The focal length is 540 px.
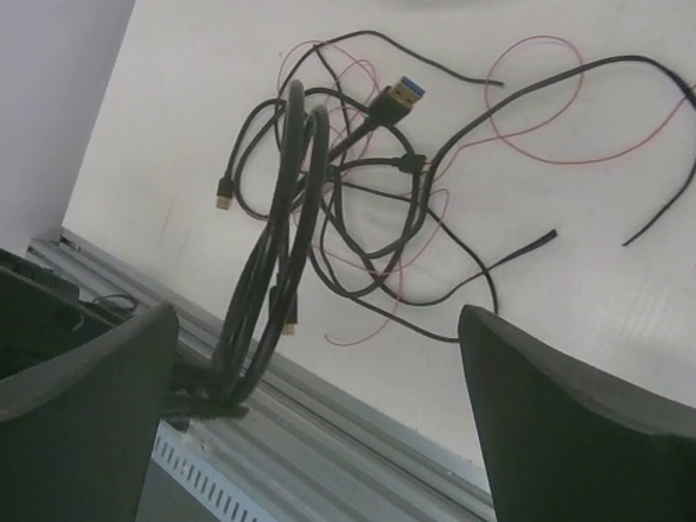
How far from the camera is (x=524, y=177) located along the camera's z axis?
400 mm

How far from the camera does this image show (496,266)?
401 millimetres

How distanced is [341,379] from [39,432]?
15.24 inches

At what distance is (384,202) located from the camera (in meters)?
0.457

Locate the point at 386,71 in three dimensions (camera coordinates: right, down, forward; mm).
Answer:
(33, -166, 475)

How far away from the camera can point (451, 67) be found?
0.442m

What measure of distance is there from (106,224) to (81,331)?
547 mm

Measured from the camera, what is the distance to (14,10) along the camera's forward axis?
0.641m

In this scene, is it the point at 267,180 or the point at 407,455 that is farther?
the point at 267,180

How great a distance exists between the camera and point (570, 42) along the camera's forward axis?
0.395 m

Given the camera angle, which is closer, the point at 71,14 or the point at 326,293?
the point at 326,293

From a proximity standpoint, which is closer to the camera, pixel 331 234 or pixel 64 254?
pixel 331 234

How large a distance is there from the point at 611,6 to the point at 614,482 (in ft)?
1.320

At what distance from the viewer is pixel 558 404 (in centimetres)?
9.0

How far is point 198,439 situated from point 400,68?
0.395 metres

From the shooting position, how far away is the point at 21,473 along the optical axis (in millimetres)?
72

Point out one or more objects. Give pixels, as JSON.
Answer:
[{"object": "cables", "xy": [338, 215]}, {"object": "gold-and-blue plug", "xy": [398, 98]}]

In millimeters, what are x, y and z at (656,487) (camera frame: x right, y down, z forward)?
(36, 26, 65)
